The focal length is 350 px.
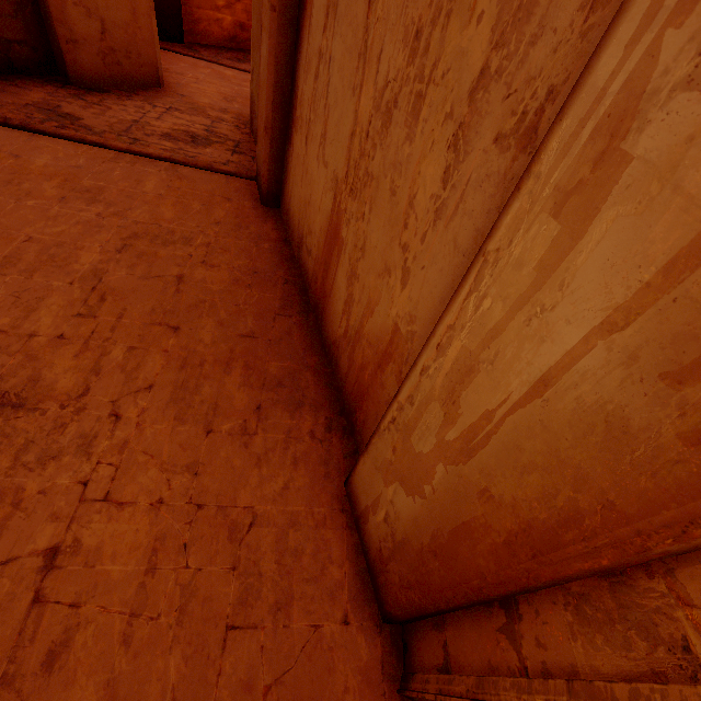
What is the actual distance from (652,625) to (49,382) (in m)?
3.98

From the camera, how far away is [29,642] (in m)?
1.99

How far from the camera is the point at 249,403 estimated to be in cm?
330

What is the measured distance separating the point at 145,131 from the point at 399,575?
8033 millimetres

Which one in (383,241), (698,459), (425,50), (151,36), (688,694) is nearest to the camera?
(698,459)

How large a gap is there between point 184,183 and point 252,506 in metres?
5.19

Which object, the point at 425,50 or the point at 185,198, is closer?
the point at 425,50

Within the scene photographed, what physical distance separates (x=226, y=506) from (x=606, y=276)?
277 cm

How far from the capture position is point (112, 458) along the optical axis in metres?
2.72

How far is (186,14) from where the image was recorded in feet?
35.6

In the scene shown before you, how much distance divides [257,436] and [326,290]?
5.45ft

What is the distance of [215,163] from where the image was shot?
621 centimetres

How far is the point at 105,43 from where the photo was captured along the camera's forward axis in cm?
695

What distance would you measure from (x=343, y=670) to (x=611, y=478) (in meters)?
2.25

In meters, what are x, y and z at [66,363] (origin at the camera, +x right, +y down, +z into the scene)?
(-2.55, 0.11, 3.14)

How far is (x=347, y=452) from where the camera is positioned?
3.21 meters

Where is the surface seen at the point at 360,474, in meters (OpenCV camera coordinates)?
(0.08, 0.93, 2.62)

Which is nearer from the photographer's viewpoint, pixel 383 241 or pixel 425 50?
pixel 425 50

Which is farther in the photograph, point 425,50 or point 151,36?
point 151,36

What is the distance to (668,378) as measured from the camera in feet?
2.61

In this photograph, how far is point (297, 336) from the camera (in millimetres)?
4004

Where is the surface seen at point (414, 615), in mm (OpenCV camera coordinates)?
(381, 1571, 2082)

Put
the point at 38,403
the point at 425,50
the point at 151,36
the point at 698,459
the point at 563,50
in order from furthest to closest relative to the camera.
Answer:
the point at 151,36 → the point at 38,403 → the point at 425,50 → the point at 563,50 → the point at 698,459
